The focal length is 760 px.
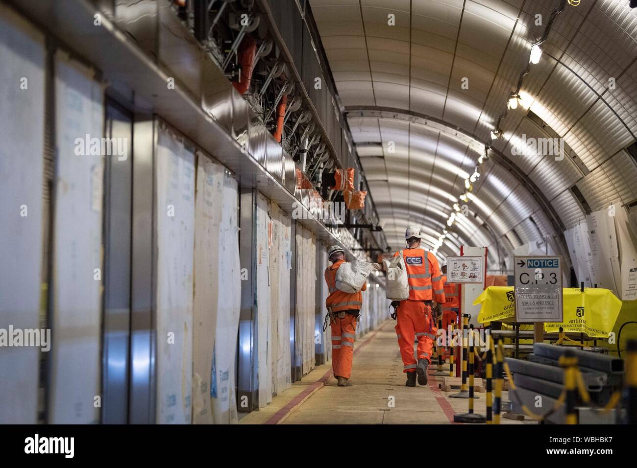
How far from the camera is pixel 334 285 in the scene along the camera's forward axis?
11297mm

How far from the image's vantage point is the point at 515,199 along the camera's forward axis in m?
22.7

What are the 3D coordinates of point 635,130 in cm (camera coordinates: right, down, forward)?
(513, -168, 1227)

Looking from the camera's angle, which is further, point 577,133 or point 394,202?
point 394,202

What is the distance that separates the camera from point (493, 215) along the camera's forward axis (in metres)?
27.5

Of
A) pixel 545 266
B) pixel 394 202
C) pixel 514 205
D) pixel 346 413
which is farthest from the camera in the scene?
pixel 394 202

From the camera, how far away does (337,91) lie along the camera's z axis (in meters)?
18.9

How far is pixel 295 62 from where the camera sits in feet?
33.6

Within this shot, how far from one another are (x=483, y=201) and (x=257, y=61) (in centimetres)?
1888

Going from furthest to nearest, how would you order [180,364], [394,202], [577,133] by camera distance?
[394,202]
[577,133]
[180,364]

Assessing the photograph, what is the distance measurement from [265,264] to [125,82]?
15.2 feet

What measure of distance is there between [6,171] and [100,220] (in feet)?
3.28

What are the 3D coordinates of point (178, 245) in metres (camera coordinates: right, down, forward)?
(-1.05, 0.08, 5.64)

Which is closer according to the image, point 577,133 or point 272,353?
point 272,353

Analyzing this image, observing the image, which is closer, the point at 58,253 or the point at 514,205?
the point at 58,253

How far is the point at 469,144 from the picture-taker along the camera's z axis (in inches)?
828

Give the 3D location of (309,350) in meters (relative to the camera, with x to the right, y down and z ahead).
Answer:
(-0.16, 2.07, 13.46)

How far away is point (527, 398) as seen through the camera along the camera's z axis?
7.00m

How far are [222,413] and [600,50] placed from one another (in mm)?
7832

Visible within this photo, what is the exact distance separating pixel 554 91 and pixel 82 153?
11133mm

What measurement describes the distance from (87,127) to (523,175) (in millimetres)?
17188

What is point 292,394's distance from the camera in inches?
394

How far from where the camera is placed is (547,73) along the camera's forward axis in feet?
43.3
